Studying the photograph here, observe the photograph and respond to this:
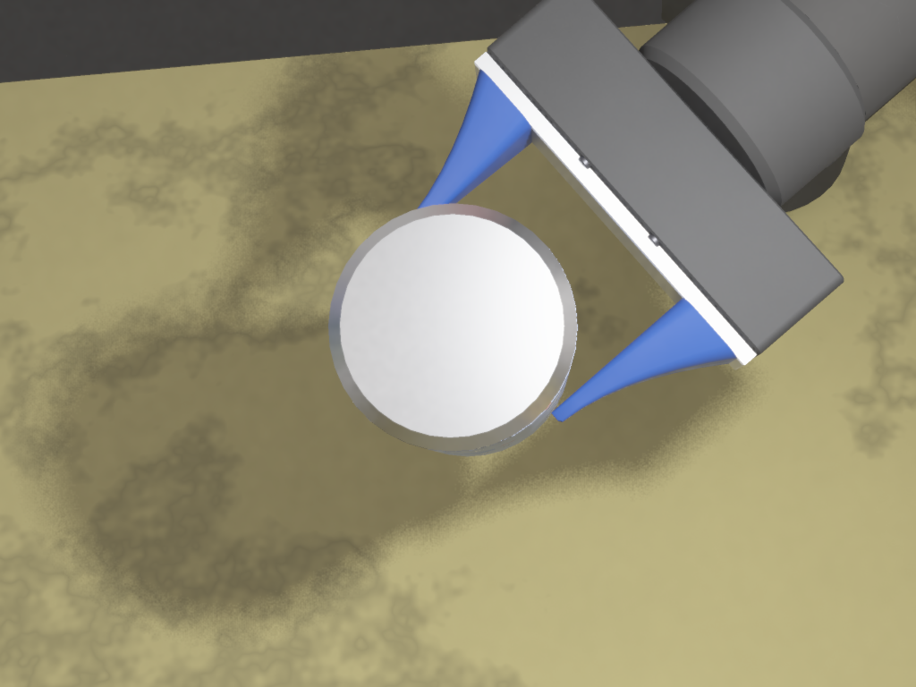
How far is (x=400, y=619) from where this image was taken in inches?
26.71

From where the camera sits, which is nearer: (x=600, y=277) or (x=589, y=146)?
(x=589, y=146)

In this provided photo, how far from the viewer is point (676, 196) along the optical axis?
0.479 meters

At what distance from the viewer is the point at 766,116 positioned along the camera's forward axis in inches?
18.14

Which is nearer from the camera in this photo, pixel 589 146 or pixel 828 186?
pixel 589 146

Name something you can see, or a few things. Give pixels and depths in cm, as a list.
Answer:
- can [453, 329]: 43.8 cm

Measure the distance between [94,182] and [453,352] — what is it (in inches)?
16.97

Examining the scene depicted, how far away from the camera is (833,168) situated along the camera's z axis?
78.2 cm

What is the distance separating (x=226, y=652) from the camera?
26.41 inches

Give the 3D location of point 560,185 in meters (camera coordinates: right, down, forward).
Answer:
(0.055, -0.086, 0.807)

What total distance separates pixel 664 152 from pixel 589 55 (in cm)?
4.0

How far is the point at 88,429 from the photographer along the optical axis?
2.398ft

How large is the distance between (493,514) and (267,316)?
6.31 inches

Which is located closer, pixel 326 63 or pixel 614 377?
pixel 614 377

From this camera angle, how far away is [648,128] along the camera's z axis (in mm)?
482

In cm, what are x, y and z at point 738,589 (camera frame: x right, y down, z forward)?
(12.9, 11.3, 68.5)

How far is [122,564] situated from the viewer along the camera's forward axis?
0.693m

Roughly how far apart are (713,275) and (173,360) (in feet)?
1.170
